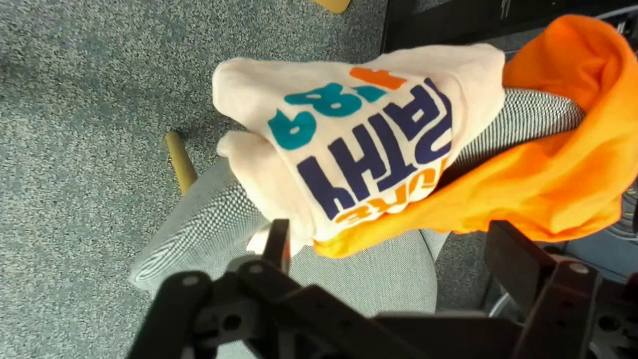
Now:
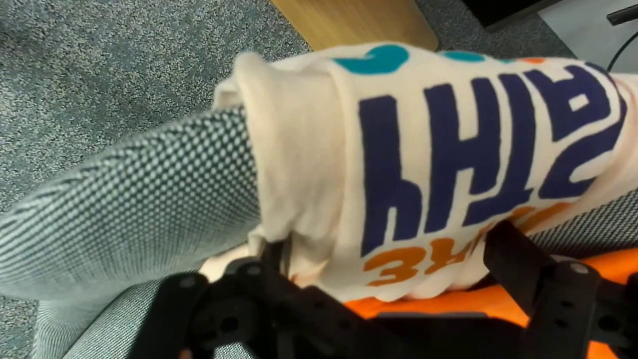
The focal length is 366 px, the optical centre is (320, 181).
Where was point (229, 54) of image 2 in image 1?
[189, 8]
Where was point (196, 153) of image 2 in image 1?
[229, 207]
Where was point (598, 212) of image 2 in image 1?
[484, 135]
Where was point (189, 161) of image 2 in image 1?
[227, 212]
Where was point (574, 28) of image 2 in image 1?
out of view
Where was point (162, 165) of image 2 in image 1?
[215, 218]
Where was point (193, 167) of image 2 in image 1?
[230, 214]
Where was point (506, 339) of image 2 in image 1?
on the gripper
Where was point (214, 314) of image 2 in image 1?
on the gripper
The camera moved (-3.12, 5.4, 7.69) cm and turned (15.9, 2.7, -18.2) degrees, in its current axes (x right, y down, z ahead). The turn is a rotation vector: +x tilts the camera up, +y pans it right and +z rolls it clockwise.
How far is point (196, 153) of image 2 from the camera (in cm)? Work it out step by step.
In image 1: (229, 207)
Lens distortion: small
Corrected for the turn = (229, 207) rotated by (-15.9, -2.7, 18.2) degrees = (185, 278)
Shift in y = 278 - 153 = 125 px
Pixels from centre = 278 - 181 = 97 px
Depth = (focal length × move down - pixels from centre × move ahead) / shift = (366 × 5.4 - 97 × 7.69) / 125 = (1976.4 - 745.93) / 125 = 1230.47 / 125 = 9.8 cm
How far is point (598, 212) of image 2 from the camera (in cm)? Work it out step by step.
In image 1: (484, 135)
Lens distortion: small
Corrected for the turn = (484, 135) rotated by (-15.9, -2.7, 18.2) degrees = (457, 287)
Shift in x = 457 - 598 = -141 px
Pixels from centre = 457 - 320 = 137 px
Depth = (focal length × move right - pixels from centre × move ahead) / shift = (366 × (-3.12) - 137 × 7.69) / (-141) = (-1141.92 - 1053.53) / (-141) = -2195.45 / (-141) = 15.6 cm
